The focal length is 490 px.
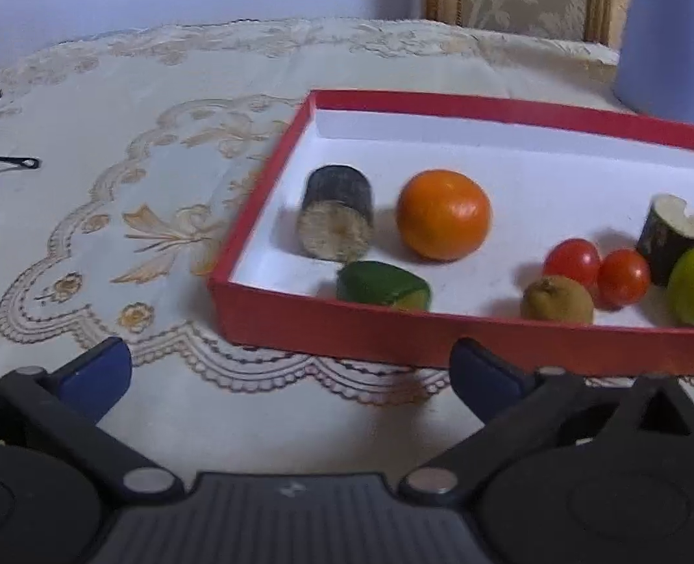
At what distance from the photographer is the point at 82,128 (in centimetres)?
33.7

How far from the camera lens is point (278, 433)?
15.5cm

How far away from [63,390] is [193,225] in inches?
6.07

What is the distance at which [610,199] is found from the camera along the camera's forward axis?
0.836ft

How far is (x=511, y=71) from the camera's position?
16.62 inches

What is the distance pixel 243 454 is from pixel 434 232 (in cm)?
11.6

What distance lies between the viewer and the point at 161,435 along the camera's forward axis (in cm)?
15.0

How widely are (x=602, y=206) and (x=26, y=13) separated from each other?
1070 millimetres

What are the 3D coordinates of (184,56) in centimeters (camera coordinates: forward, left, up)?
(46.5, 17.4, 24.4)

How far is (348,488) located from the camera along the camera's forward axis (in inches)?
2.51

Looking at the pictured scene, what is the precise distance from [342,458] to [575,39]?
0.951 m

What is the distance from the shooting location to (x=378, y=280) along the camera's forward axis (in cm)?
17.2

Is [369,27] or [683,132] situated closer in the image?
[683,132]

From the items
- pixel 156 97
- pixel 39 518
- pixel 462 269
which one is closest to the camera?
pixel 39 518

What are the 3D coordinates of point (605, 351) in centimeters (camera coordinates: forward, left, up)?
(15.3, -9.1, -2.6)

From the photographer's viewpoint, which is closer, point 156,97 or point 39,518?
point 39,518

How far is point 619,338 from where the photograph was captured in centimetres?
14.6

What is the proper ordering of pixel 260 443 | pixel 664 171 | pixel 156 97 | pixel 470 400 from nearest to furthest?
pixel 470 400, pixel 260 443, pixel 664 171, pixel 156 97

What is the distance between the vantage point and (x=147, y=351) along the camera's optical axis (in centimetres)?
17.6

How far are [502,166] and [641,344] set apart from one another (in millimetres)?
162

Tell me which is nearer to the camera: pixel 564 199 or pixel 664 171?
pixel 564 199

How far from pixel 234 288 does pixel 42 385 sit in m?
0.080

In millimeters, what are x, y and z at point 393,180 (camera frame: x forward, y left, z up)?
(267, -26, 56)
